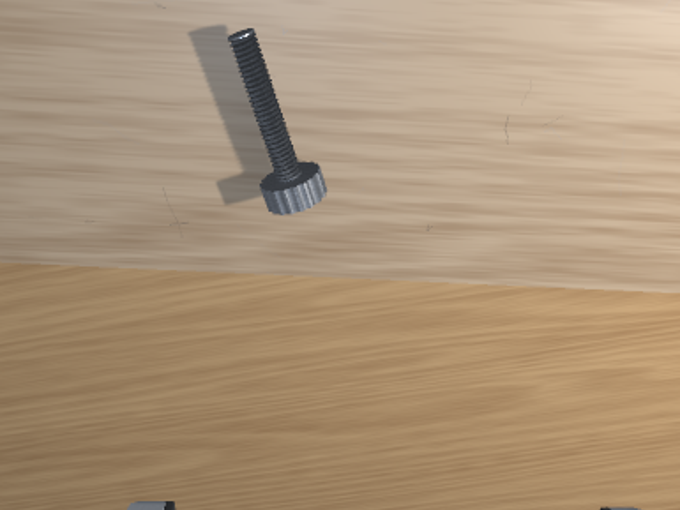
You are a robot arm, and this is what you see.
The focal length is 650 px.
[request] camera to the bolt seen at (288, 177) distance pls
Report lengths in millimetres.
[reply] Around 291 millimetres.
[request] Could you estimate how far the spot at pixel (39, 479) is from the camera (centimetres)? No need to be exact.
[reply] It's about 40 centimetres away.
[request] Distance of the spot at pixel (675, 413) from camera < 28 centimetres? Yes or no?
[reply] No
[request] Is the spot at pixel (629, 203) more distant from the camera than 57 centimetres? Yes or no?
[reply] No
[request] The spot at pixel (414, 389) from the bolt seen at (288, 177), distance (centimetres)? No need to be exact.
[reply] Around 16 centimetres.
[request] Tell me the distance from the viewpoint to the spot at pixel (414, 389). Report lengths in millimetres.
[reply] The depth is 385 millimetres.
